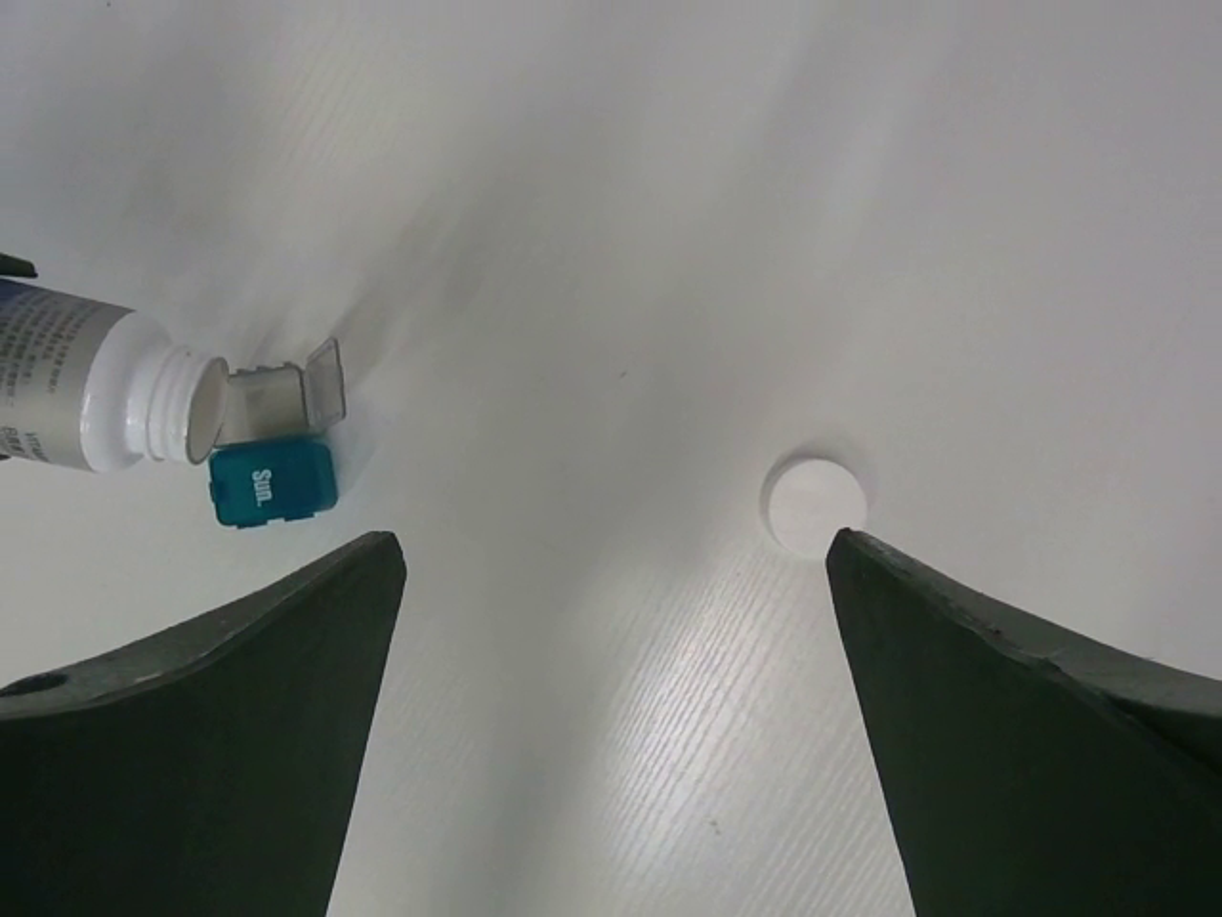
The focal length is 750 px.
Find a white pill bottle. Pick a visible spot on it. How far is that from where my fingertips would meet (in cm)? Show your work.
Where the fingertips would meet: pixel (613, 547), depth ~ 14.9 cm
White pill bottle: pixel (100, 392), depth ~ 21.4 cm
Forward = object depth - fingertip depth = 21.4 - 14.9 = 6.5 cm
Right of the fingertips ~ -15.0 cm
Down from the fingertips ~ -3.7 cm
Straight-line distance = sqrt(forward**2 + right**2 + down**2) = sqrt(6.5**2 + (-15.0)**2 + (-3.7)**2) = 16.8 cm
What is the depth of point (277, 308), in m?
0.297
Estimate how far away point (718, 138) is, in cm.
29.9
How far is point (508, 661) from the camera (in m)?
0.295
